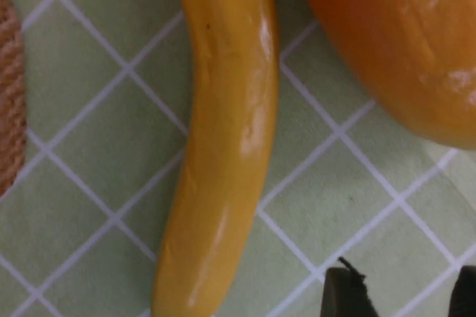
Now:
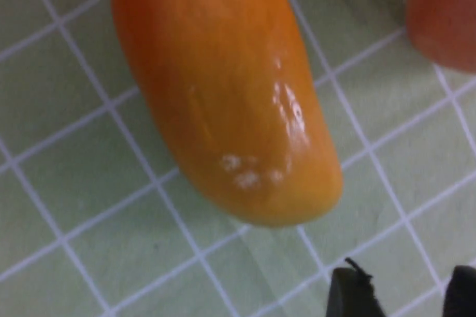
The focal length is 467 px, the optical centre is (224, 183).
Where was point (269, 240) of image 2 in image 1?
[472, 168]
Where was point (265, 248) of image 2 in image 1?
[470, 178]
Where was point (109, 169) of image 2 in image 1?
[290, 126]
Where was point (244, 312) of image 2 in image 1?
[458, 250]
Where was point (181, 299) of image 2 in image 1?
[387, 248]
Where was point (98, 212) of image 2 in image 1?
[287, 173]
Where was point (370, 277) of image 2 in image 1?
on the gripper
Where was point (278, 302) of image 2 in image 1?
out of view
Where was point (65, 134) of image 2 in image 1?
hidden
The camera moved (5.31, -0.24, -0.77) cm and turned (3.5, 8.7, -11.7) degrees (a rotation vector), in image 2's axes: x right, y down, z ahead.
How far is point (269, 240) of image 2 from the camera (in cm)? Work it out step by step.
Match in image 1: (472, 168)
Lens distortion: small
Without the rotation = (472, 168) rotated by (-3.5, -8.7, 11.7) degrees = (384, 237)
Shift in x = 384 - 269 = 115 px
Pixels from centre = 384 - 224 = 160 px
Depth = (focal length · move right - pixels from centre · move ahead) / shift = (467 · 5.31 - 160 · (-0.77)) / 115 = (2479.77 - (-123.2)) / 115 = 2602.97 / 115 = 22.6 cm
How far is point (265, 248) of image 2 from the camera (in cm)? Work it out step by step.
Match in image 1: (470, 178)
Lens distortion: small
Without the rotation = (470, 178) rotated by (-3.5, -8.7, 11.7) degrees = (380, 246)
Shift in x = 380 - 265 = 115 px
Pixels from centre = 380 - 224 = 156 px
Depth = (focal length · move right - pixels from centre · move ahead) / shift = (467 · 5.31 - 156 · (-0.77)) / 115 = (2479.77 - (-120.12)) / 115 = 2599.89 / 115 = 22.6 cm
